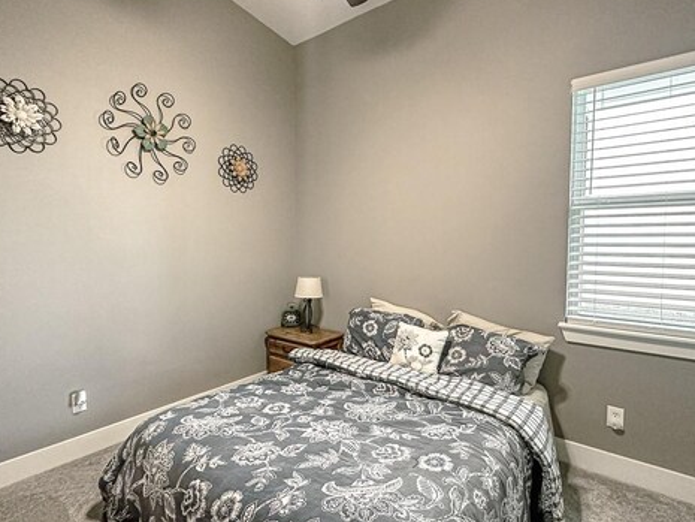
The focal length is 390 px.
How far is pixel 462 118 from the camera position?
270cm

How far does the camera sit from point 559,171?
93.1 inches

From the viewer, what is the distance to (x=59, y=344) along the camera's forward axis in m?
2.23

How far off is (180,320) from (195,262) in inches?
17.4

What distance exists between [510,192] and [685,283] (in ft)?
3.19

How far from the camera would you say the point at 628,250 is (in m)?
2.21

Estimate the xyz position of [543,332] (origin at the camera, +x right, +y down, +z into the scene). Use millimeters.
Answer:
(1172, 432, 2462)

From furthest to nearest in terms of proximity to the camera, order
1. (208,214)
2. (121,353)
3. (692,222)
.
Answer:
1. (208,214)
2. (121,353)
3. (692,222)

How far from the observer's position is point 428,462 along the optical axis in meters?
1.44

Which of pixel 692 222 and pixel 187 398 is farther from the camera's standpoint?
pixel 187 398

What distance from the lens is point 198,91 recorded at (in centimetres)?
286

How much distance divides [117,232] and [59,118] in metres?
0.72

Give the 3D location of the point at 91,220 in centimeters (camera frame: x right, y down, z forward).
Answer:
(-158, -25, 234)

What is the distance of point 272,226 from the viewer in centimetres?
348

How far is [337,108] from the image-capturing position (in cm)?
332

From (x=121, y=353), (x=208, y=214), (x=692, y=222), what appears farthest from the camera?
(x=208, y=214)

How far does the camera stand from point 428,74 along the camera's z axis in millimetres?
2829

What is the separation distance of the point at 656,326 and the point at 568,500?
39.3 inches

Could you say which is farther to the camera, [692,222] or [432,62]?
[432,62]

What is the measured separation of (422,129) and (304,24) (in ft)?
4.76

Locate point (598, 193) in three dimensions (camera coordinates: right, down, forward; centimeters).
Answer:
(138, -37, 228)

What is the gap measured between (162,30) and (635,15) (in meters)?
2.82
